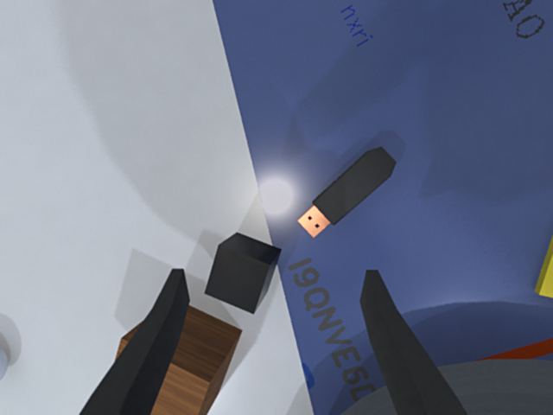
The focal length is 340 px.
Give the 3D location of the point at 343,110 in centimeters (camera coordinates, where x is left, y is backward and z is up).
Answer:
(-3.2, -16.5, 4.7)

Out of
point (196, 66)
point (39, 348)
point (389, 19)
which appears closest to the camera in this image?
point (389, 19)

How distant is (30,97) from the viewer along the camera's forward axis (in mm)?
202

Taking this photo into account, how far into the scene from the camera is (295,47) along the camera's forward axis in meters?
0.165

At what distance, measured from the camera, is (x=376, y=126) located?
0.163 meters

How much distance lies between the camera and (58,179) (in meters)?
0.207

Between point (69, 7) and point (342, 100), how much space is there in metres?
0.159

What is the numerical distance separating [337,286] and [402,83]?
10.4cm

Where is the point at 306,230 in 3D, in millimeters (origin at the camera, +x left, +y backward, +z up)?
(-16, -178, -12)

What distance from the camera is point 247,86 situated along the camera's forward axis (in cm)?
17.3

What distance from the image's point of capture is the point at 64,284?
0.218 m

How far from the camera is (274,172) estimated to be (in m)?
0.177

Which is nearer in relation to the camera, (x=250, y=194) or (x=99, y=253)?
(x=250, y=194)

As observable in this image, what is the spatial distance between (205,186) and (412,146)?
0.108 meters

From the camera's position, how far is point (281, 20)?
0.540 feet

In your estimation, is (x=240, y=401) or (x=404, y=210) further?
(x=240, y=401)

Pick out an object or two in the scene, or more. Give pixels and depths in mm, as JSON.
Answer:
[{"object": "block", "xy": [242, 271], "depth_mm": 160}, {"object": "cube", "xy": [194, 364], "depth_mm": 158}, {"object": "USB stick", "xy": [348, 190], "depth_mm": 160}]

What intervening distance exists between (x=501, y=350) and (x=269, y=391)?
124 millimetres
